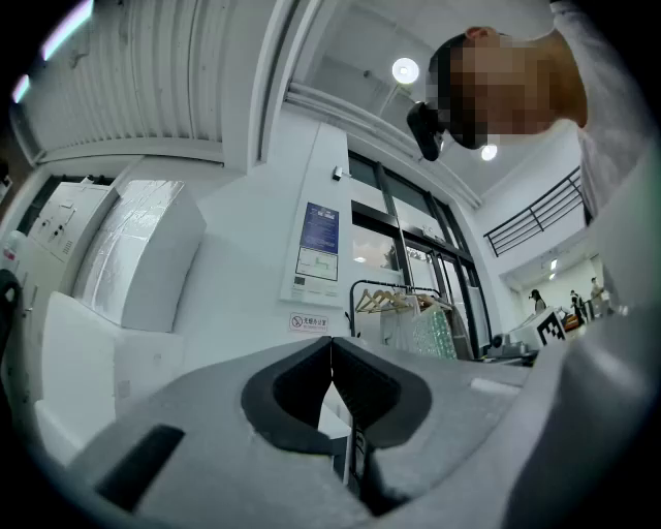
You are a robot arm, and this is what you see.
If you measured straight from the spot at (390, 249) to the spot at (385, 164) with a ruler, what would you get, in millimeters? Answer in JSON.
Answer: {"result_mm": 2587}
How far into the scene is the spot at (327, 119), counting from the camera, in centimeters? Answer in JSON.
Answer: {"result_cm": 252.8}
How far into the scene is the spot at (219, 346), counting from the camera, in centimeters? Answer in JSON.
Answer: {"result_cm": 68.1}
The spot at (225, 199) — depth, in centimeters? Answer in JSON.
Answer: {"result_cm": 105.1}
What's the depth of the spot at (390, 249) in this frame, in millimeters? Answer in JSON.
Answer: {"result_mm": 2179}
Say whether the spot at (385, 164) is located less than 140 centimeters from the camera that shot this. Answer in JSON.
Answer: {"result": false}
